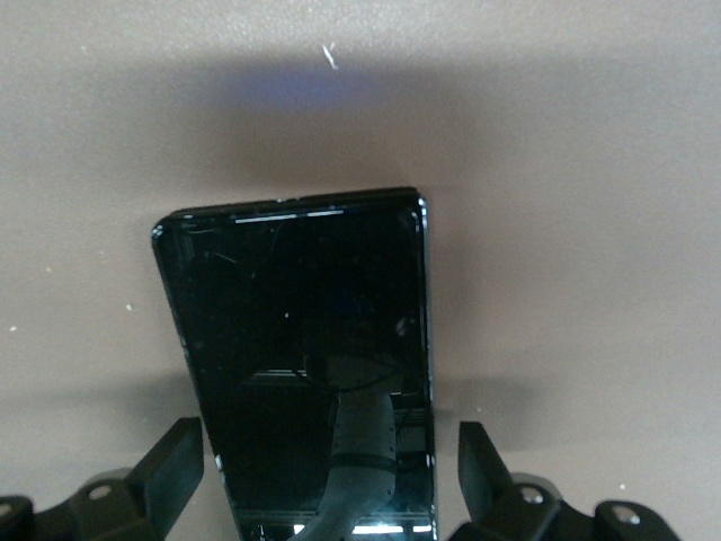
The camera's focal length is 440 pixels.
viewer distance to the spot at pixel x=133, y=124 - 4.3 inches
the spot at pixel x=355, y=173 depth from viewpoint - 4.6 inches
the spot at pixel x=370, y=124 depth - 4.4 inches
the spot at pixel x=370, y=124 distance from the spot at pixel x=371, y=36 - 0.8 inches
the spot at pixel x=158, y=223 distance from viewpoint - 4.4 inches
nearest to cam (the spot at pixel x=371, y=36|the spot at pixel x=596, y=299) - the spot at pixel x=371, y=36
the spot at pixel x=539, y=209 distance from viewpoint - 4.8 inches
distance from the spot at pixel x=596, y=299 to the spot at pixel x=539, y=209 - 1.4 inches
